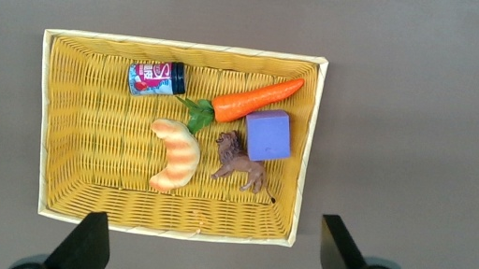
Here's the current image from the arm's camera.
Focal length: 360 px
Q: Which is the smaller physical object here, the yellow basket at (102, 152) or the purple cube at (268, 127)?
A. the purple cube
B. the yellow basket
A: A.
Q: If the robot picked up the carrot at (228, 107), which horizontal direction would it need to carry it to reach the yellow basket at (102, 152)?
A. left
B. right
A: A.
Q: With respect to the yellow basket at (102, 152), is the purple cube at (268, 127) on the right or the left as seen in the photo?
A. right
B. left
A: A.
